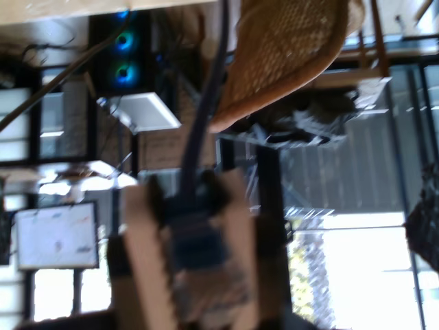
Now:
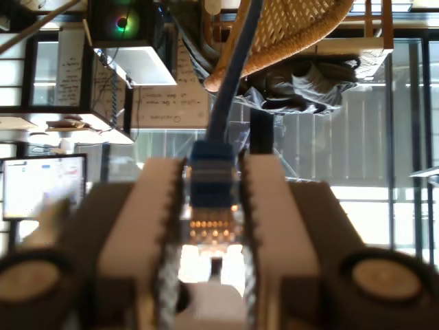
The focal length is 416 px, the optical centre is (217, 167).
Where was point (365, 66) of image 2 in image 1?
[365, 96]
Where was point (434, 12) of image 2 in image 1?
[426, 39]
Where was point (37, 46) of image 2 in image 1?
[42, 100]
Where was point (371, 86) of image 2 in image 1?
[373, 114]
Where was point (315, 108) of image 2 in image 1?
[319, 140]
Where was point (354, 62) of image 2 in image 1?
[353, 93]
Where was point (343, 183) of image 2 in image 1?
[357, 211]
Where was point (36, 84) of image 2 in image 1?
[43, 136]
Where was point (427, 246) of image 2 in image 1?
out of view
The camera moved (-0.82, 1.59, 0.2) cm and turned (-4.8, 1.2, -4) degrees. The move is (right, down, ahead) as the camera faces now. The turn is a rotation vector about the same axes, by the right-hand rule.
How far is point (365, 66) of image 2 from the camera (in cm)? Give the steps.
Match in image 1: (365, 96)
Lens distortion: small
Corrected for the turn = (365, 96) rotated by (4.8, -1.2, 4) degrees = (364, 71)
Parallax in y = 71 − 66 = 5 px, too small to triangulate
Depth by eye ≈ 207.9 cm
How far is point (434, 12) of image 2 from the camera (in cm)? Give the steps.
Match in image 1: (426, 39)
Lens distortion: small
Corrected for the turn = (426, 39) rotated by (4.8, -1.2, 4) degrees = (431, 16)
Parallax in y = 16 − 12 = 4 px, too small to triangulate
Depth by eye ≈ 242.0 cm
